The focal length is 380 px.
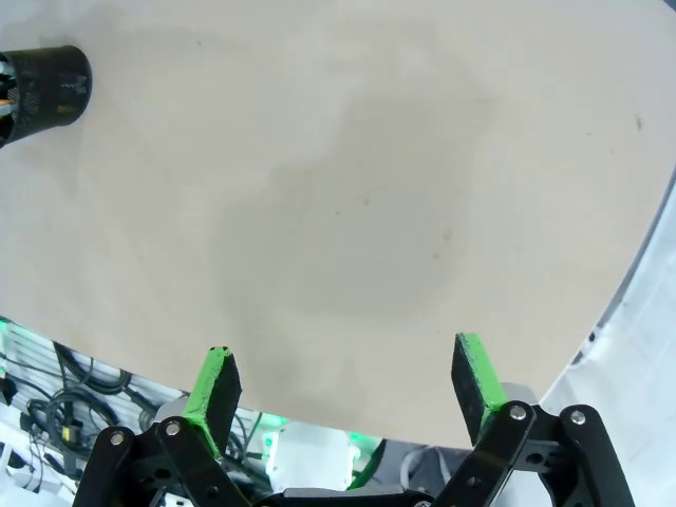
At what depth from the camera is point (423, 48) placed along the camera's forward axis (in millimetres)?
260

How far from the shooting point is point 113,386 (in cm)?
62.0

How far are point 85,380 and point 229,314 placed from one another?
1.603 ft

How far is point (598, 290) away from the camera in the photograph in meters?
0.350

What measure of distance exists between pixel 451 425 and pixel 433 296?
0.197 meters

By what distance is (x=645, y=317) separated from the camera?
1083mm

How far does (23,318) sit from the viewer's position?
40.0 centimetres

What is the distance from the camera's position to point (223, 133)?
295 millimetres

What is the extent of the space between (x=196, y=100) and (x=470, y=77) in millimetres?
223

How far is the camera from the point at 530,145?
0.289 meters

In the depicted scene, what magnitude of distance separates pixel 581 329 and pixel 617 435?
1136 mm

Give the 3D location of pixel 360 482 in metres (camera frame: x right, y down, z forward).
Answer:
(0.039, 0.405, 0.626)

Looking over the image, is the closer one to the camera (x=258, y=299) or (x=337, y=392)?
(x=258, y=299)

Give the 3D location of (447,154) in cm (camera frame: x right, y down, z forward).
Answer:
(8.8, -8.8, 29.8)

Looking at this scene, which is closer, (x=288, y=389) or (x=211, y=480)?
(x=211, y=480)

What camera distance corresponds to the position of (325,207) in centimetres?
32.2

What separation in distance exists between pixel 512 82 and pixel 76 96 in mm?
375

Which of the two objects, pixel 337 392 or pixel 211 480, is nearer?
pixel 211 480

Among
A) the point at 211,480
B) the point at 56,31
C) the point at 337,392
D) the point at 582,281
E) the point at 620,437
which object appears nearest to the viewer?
the point at 211,480

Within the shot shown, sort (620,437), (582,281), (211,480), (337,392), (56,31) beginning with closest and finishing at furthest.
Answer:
(211,480) < (56,31) < (582,281) < (337,392) < (620,437)

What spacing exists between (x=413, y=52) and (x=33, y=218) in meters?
0.424

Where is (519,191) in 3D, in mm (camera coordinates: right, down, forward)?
(158, -62, 308)

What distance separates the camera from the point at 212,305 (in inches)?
14.56
